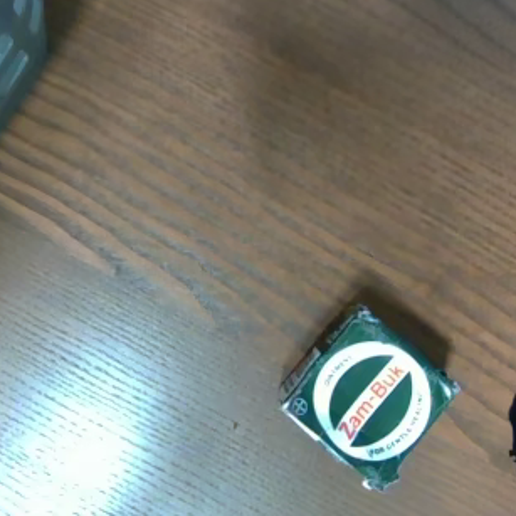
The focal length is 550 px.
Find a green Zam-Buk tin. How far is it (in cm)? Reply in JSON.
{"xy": [365, 390], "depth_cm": 26.1}
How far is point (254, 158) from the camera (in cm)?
29.1
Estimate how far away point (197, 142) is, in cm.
29.1
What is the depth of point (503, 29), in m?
0.294
